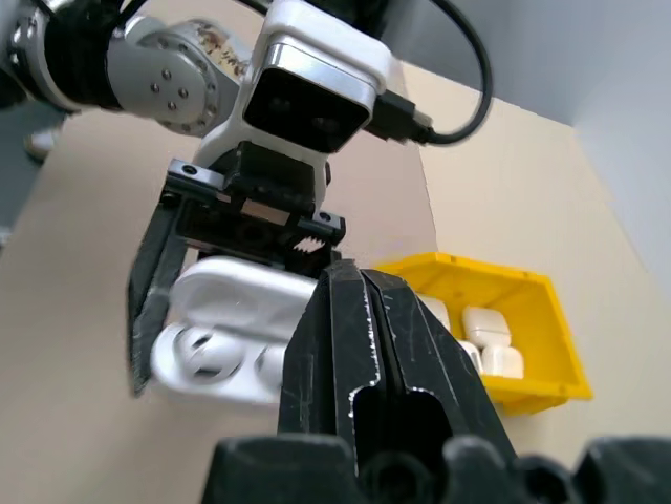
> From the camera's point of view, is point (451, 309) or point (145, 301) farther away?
point (451, 309)
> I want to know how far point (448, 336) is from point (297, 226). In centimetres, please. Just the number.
10.0
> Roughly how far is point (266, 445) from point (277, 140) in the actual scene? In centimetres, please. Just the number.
12.9
